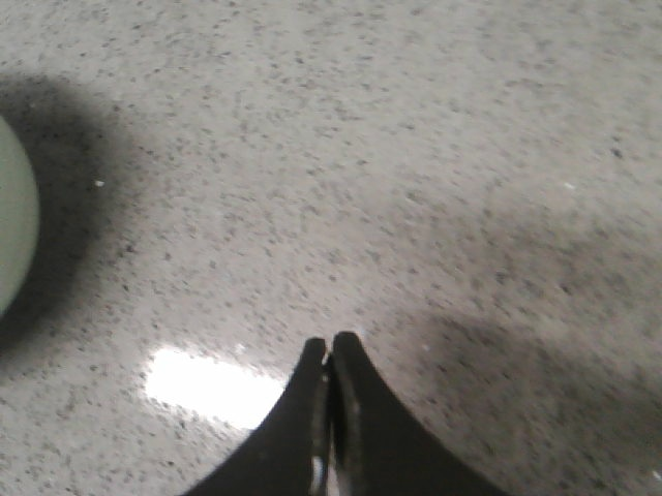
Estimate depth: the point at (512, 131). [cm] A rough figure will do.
20 cm.
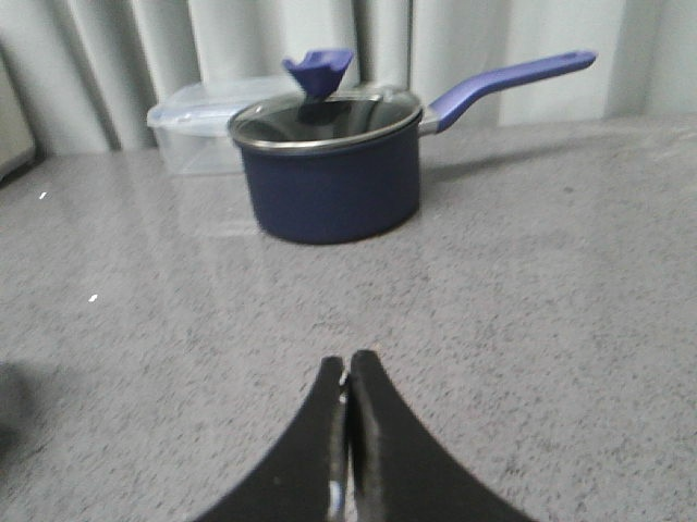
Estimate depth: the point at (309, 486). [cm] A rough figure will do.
7 cm.
